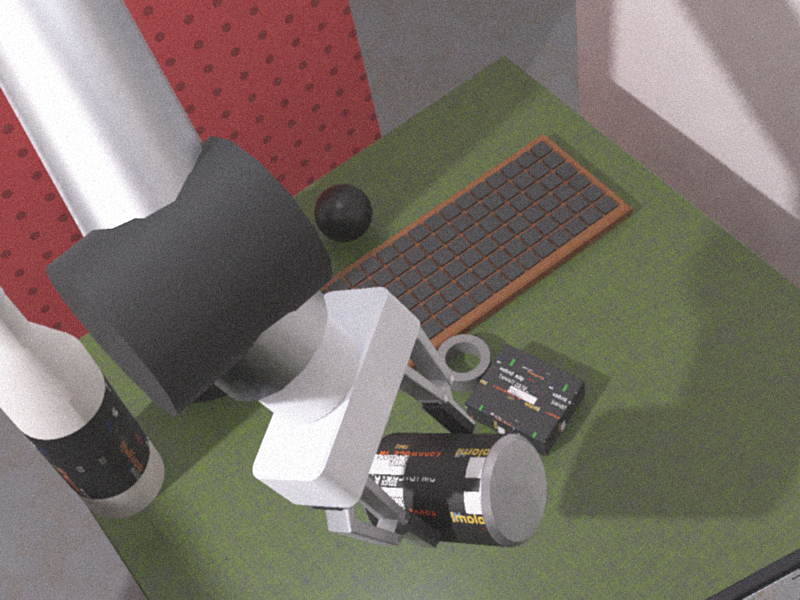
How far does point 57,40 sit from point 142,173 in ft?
0.27

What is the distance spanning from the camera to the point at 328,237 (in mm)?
1150

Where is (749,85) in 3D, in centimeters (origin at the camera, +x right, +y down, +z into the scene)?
(33.6, -20.6, 114.3)

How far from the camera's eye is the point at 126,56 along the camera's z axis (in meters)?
0.63

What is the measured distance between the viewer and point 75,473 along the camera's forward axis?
0.96 m

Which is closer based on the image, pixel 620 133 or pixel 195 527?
pixel 195 527

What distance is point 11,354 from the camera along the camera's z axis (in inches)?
33.64

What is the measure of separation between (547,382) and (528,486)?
237 millimetres

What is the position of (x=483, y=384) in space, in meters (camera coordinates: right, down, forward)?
(0.072, 0.073, 1.026)

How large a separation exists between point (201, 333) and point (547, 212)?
59.1 cm

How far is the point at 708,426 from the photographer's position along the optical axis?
3.287 ft

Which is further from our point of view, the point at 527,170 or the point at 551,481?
the point at 527,170

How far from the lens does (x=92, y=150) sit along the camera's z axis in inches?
24.16

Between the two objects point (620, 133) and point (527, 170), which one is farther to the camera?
point (620, 133)

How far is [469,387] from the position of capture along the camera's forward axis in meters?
1.05

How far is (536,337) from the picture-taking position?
3.531 ft

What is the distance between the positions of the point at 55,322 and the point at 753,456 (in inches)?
40.23
